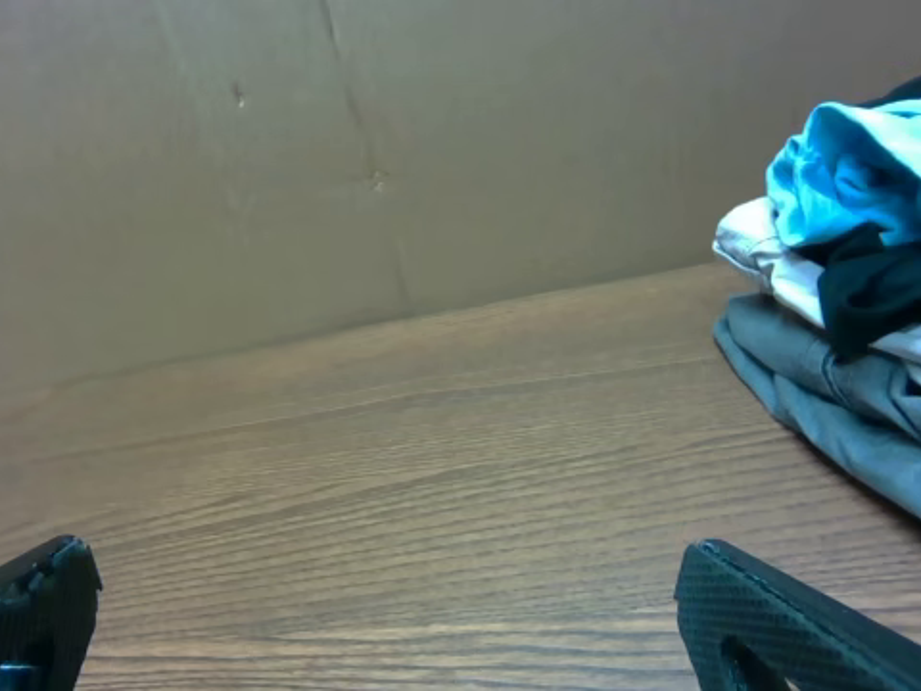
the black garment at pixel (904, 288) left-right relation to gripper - right
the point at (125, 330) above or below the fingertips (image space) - above
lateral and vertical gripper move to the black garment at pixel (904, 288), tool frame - right: 23.8 centimetres and down: 2.4 centimetres
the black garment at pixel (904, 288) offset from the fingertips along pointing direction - 19.9 centimetres
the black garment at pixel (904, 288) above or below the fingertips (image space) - above
